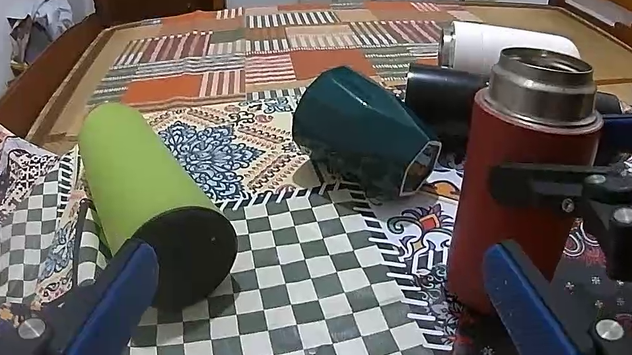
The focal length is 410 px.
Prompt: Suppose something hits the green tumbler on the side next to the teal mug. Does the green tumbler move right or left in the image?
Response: left

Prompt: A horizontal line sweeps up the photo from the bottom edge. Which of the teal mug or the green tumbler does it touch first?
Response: the green tumbler

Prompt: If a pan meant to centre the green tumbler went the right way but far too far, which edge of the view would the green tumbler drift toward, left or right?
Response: right

